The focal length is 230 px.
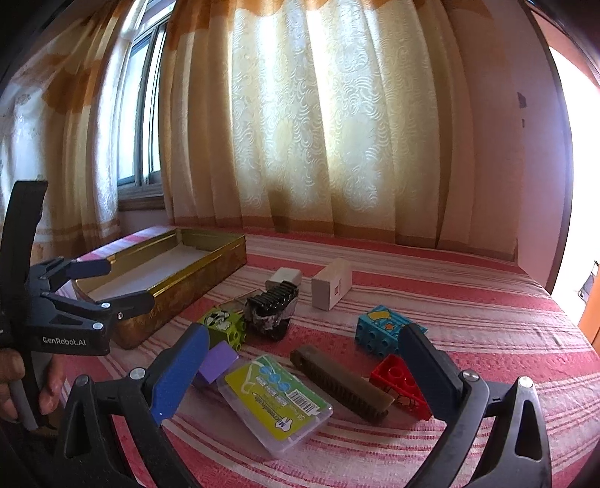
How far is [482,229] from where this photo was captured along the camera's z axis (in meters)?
0.433

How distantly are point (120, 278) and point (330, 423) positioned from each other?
40.7cm

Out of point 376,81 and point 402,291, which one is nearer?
point 402,291

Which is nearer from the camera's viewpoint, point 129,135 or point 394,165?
point 394,165

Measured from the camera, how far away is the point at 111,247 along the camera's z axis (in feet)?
1.650

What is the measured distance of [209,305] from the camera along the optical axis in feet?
0.929

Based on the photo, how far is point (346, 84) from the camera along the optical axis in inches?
16.05

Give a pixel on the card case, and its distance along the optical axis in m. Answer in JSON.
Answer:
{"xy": [276, 405], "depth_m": 0.130}

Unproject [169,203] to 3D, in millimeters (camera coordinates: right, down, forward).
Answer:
(-466, -191, 691)

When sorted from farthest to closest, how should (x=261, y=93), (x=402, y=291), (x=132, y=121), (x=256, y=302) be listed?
(x=132, y=121) > (x=261, y=93) > (x=402, y=291) > (x=256, y=302)

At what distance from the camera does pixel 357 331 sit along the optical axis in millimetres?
221

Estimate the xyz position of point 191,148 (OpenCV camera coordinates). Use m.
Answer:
(-0.328, -0.321, 0.564)

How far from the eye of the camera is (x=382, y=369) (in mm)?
163

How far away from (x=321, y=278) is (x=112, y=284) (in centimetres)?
35.8

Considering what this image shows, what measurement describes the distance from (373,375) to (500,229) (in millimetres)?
530

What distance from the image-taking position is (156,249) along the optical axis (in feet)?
1.363

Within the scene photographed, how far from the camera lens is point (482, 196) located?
1.320 ft

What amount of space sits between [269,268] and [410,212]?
0.346m
